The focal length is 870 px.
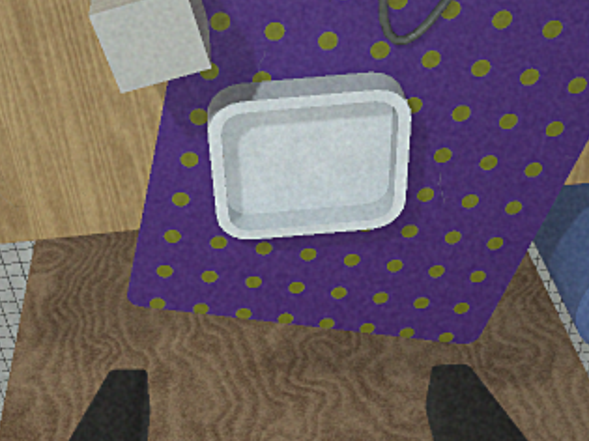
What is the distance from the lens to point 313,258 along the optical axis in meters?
0.51

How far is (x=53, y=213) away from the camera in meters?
0.47

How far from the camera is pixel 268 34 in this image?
0.42 m

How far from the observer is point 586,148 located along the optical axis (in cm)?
48.3

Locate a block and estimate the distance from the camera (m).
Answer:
[150, 19], 0.359 m

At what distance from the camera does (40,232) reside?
1.569 ft

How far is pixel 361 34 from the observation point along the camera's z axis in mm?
425

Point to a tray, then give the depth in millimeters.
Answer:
(309,156), 462 millimeters
